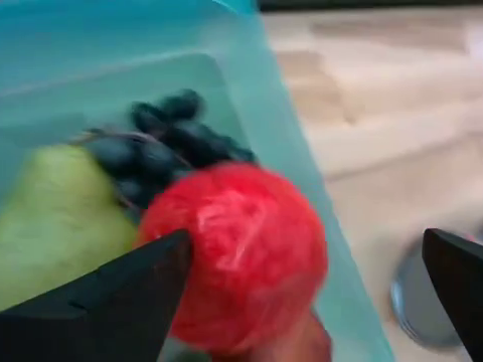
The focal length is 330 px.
Would pulling the green pear at (41, 236) toward the red apple at (231, 255) mean dragging it to the right in the image?

Yes

Scanning the image from left to right, would you reach the green pear at (41, 236) before or after the gripper?

Before

